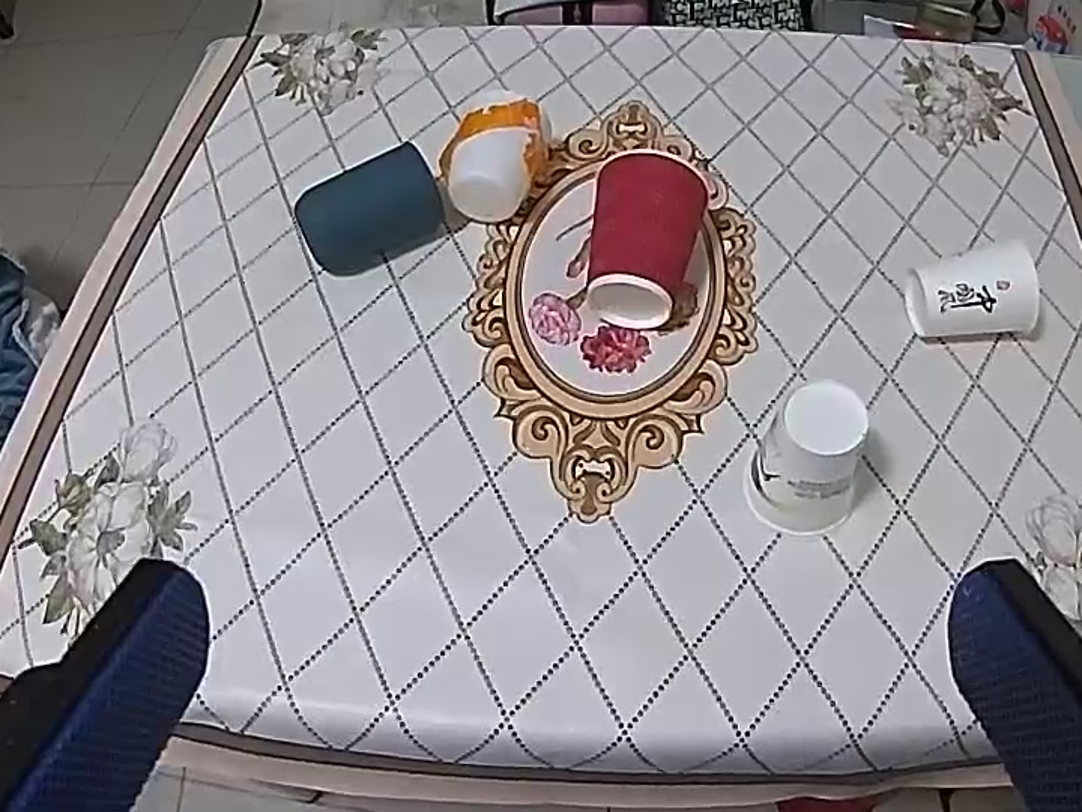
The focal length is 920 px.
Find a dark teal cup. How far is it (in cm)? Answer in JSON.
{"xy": [370, 212], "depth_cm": 70.5}
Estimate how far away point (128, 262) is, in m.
0.748
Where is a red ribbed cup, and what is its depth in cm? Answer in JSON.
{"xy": [640, 239], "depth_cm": 66.2}
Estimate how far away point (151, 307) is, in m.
0.715
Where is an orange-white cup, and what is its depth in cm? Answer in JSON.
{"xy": [493, 157], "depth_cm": 72.8}
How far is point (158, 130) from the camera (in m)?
2.042
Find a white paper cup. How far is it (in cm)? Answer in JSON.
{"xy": [809, 457], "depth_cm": 52.6}
